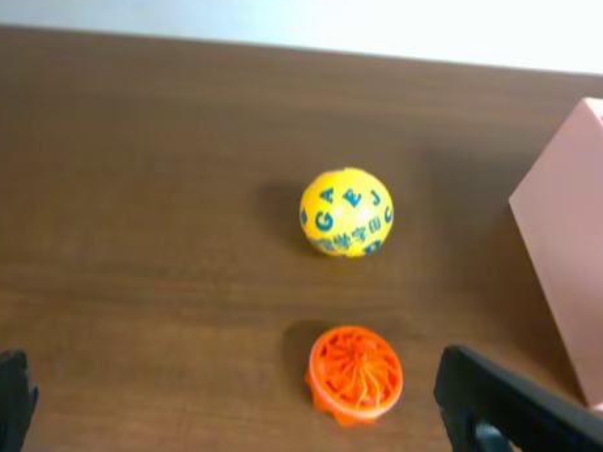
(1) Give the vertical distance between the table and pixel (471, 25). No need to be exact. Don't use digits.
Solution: Five centimetres.
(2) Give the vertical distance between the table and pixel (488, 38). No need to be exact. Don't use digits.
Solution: Three centimetres.
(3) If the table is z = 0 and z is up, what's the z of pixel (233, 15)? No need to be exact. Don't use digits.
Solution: Three centimetres.
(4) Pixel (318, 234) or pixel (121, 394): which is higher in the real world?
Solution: Pixel (318, 234).
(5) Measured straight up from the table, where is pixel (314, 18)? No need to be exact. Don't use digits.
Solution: Four centimetres.
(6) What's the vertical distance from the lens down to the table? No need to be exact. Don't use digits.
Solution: Twenty-five centimetres.
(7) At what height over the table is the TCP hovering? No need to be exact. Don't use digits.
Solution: Sixteen centimetres.
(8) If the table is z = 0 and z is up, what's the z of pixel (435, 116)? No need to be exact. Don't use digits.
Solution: Zero centimetres.
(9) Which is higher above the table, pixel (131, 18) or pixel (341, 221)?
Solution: Pixel (341, 221).
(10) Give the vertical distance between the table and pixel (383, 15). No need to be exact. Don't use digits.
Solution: Five centimetres.
